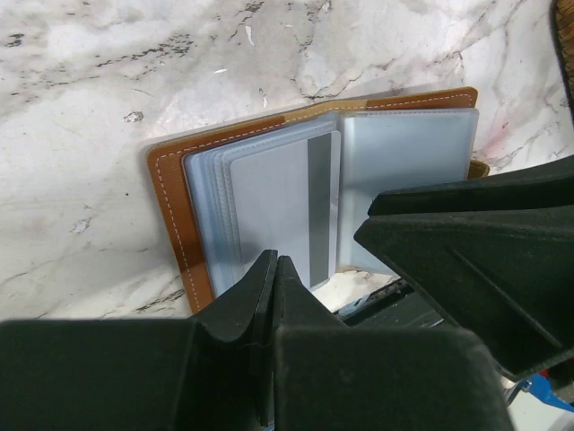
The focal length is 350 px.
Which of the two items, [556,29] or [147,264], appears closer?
[147,264]

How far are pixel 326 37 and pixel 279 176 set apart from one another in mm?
62

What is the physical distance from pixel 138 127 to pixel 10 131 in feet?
0.12

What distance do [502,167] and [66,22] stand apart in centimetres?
30.4

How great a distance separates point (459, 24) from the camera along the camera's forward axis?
185 mm

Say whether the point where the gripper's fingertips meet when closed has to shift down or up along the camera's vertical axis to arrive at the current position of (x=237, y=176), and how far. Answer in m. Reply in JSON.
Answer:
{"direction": "up", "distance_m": 0.035}

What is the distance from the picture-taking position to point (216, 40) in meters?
0.12

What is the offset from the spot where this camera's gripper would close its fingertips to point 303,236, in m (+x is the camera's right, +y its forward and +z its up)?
(0.013, 0.021, 0.011)

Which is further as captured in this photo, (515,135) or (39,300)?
(515,135)

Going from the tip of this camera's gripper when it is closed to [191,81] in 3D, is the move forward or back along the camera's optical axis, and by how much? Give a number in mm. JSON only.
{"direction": "back", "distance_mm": 25}

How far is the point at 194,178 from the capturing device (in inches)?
5.13

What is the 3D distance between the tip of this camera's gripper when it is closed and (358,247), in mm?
60

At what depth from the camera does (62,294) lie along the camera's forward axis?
0.438 feet

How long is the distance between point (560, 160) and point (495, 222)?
56 mm

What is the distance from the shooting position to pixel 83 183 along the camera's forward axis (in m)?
0.12

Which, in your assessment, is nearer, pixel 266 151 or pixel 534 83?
pixel 266 151

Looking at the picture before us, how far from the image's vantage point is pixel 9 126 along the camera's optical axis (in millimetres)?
102

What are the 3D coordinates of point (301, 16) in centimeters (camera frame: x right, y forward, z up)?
(0.5, 13.6, 7.9)

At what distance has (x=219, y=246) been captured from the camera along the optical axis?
0.489 feet

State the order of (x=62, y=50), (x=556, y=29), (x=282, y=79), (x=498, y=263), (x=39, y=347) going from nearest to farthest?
(x=39, y=347), (x=62, y=50), (x=498, y=263), (x=282, y=79), (x=556, y=29)

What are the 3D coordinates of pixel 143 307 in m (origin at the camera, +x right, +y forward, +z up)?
(-0.065, 0.156, -0.039)

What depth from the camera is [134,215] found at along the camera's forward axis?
0.14 metres

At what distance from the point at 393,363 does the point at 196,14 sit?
4.88 inches

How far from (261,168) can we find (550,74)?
255 mm

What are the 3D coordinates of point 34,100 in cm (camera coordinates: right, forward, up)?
(-7.5, 10.3, 3.5)

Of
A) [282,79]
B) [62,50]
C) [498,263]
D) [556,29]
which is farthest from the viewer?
[556,29]

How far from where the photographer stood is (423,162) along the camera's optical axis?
6.57 inches
